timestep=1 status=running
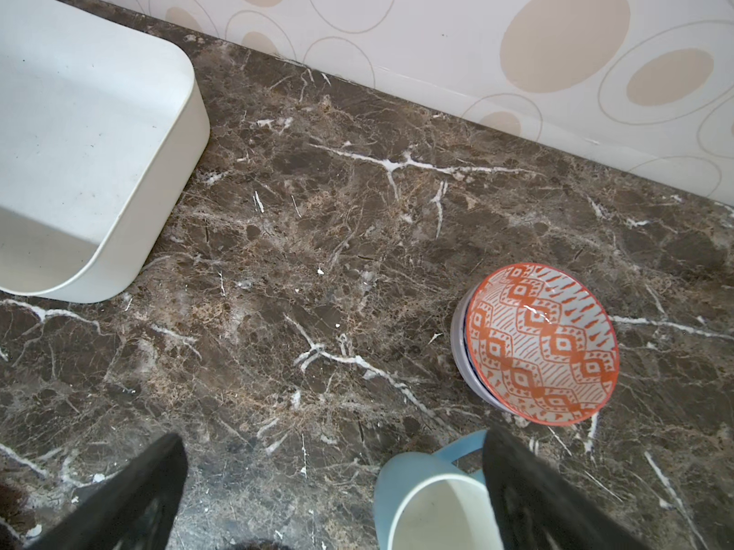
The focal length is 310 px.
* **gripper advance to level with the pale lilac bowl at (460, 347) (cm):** 13.9
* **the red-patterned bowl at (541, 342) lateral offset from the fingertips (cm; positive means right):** 19.2
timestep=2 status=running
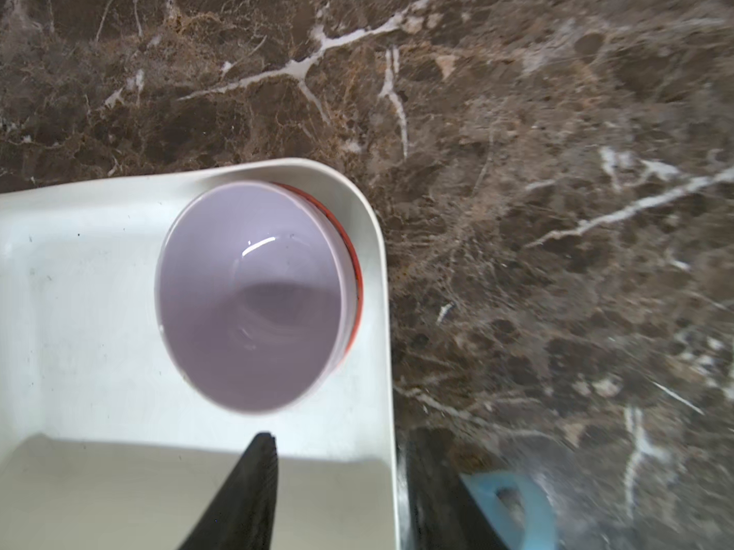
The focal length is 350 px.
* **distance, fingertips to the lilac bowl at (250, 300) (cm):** 14.8
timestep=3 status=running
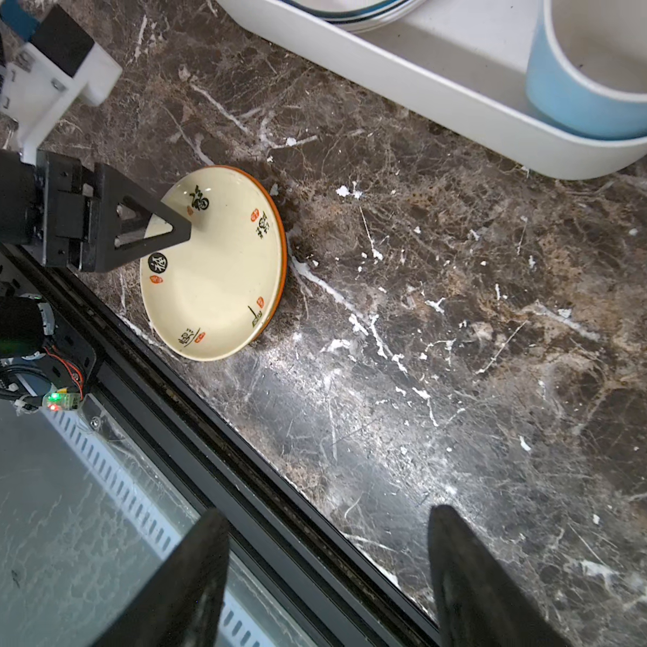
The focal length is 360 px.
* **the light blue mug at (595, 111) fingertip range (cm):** 18.2
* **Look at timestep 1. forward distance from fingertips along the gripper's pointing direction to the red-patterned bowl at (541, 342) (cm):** 16.2
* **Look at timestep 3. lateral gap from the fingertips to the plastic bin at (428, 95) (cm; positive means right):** 6.1
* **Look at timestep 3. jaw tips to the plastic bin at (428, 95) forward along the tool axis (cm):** 18.2
